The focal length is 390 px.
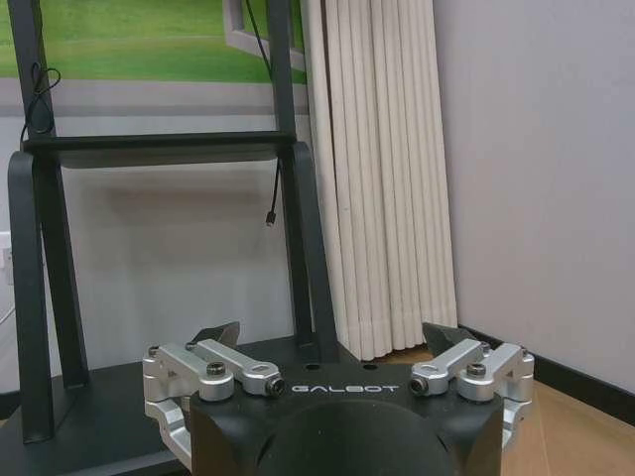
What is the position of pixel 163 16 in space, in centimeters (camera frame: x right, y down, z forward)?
(-36.8, -55.8, 95.3)

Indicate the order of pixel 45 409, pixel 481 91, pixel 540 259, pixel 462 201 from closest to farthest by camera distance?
pixel 45 409 → pixel 540 259 → pixel 481 91 → pixel 462 201

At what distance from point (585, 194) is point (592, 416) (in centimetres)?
44.3

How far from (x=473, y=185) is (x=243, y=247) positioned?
0.636 m

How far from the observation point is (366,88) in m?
0.987

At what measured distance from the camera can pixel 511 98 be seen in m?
0.882

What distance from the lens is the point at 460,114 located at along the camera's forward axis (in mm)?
1030

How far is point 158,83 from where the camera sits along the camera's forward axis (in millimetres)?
961

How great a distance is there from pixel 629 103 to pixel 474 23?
443 millimetres

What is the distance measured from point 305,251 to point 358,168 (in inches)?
12.27

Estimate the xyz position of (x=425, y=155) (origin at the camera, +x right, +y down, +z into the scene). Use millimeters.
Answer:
(307, -233, 1048)

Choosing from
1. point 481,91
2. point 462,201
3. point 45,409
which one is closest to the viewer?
point 45,409

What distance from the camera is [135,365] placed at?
93.2 cm

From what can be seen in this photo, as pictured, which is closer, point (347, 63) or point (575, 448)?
point (575, 448)

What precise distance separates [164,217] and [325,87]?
0.522 metres

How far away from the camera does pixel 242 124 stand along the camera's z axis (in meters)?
1.036

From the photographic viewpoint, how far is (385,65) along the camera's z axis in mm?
998

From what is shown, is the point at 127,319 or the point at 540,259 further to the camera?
the point at 127,319

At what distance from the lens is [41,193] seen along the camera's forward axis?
78.5 cm

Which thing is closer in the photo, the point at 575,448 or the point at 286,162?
the point at 575,448

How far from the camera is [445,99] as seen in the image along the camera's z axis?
1.073 m

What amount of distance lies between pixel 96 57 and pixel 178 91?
0.193m

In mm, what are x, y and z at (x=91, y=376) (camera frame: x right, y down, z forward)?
(-509, 313, 890)
